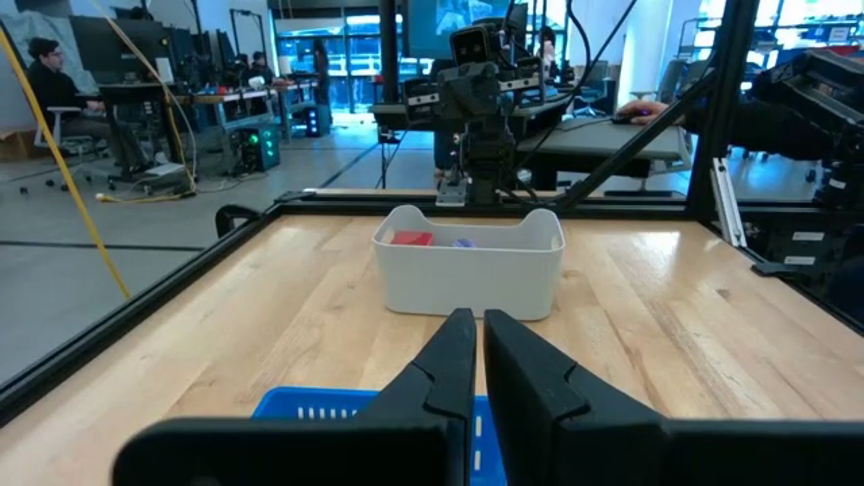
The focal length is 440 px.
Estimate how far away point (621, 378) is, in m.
0.377
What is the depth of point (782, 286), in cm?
52.4
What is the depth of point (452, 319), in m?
0.100
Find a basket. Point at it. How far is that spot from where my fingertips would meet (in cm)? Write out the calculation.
Where the fingertips would meet: at (476, 323), depth ~ 11.0 cm
Basket: at (496, 276), depth ~ 43.2 cm
Ahead = object depth - fingertip depth = 43.2 - 11.0 = 32.2 cm
Right of the fingertips ~ 5.0 cm
Down from the fingertips ~ 0.9 cm
Total distance = sqrt(ahead**2 + right**2 + down**2) = sqrt(32.2**2 + 5.0**2 + 0.9**2) = 32.6 cm
